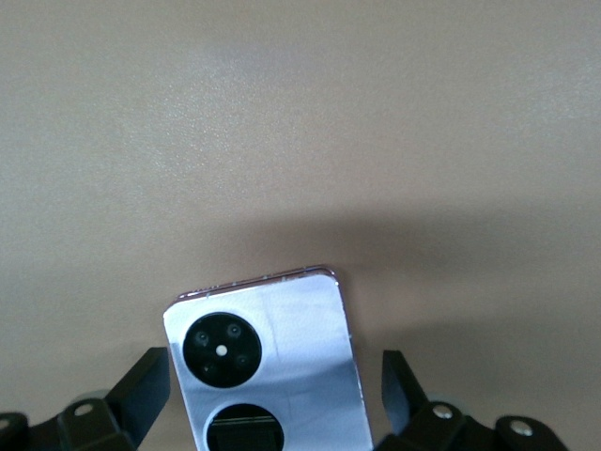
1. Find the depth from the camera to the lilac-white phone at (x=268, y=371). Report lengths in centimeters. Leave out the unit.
14.9
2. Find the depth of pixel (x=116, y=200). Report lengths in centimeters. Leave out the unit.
16.0
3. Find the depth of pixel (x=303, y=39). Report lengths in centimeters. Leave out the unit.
15.3
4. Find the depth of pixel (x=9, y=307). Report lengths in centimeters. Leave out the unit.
16.4
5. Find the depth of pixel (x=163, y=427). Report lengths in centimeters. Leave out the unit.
16.8
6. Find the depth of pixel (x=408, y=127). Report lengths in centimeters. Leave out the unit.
15.6
